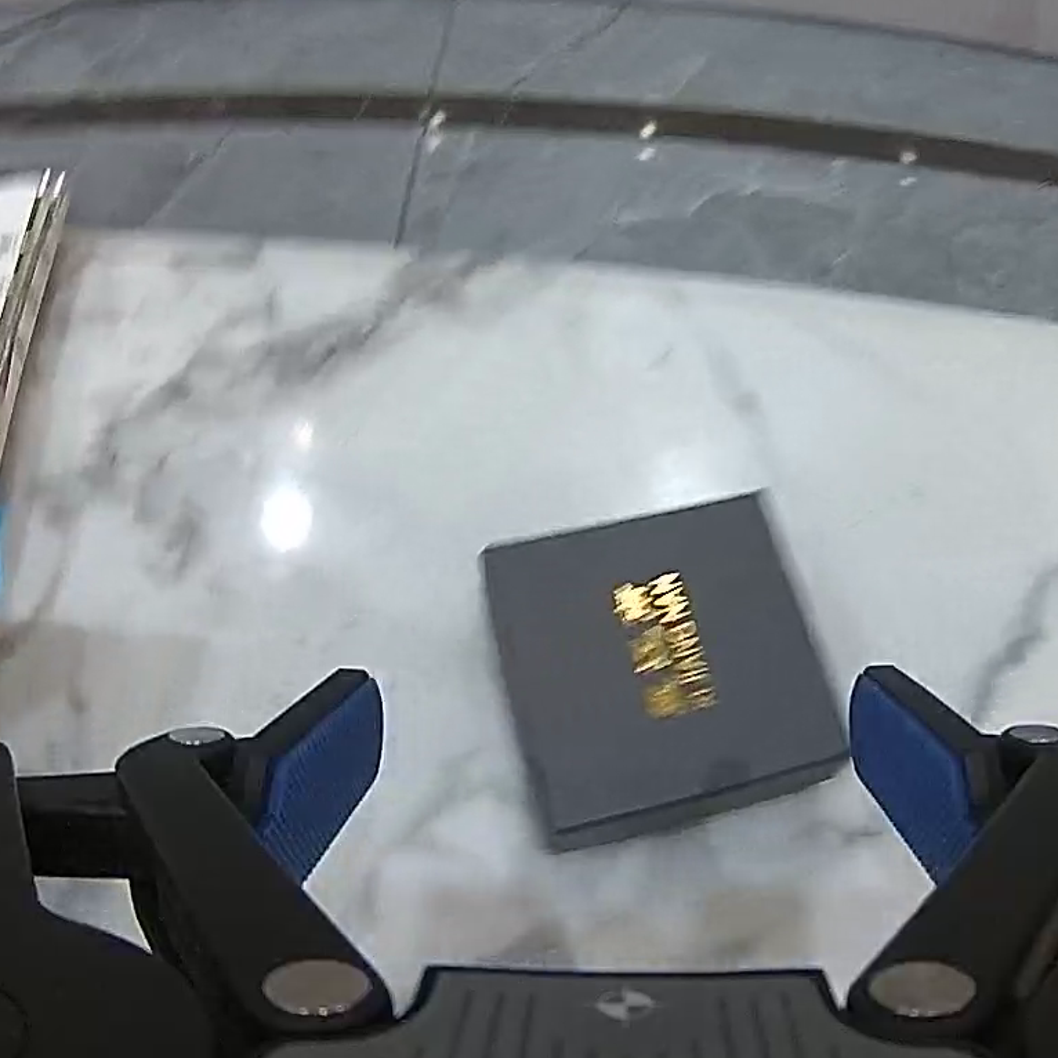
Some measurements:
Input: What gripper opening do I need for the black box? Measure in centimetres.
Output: 7.3
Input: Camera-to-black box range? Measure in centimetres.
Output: 23.7
